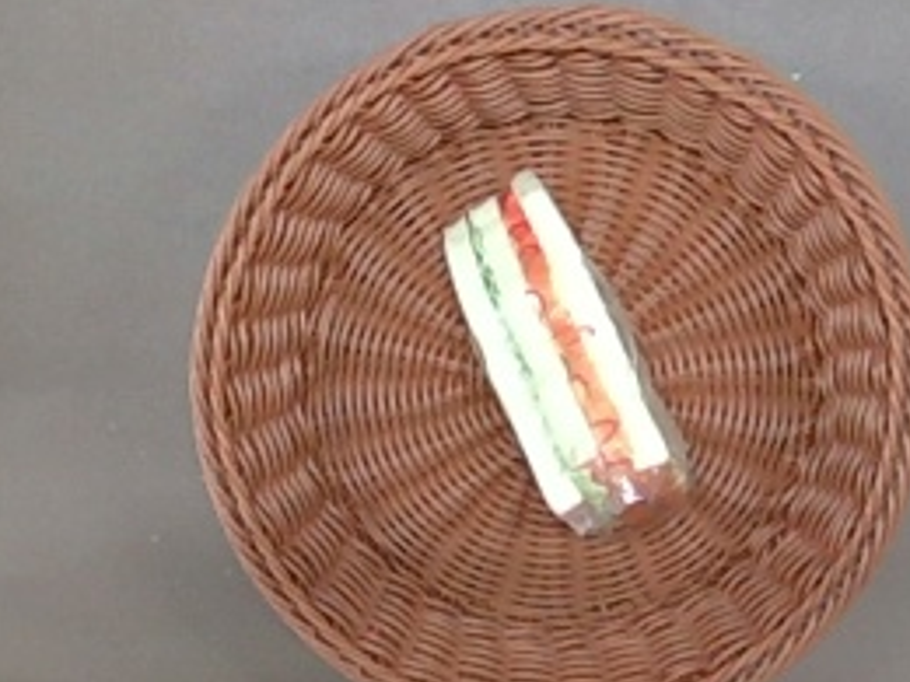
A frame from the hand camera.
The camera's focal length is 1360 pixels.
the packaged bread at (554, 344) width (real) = 55 millimetres
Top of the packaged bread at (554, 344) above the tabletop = 132 millimetres
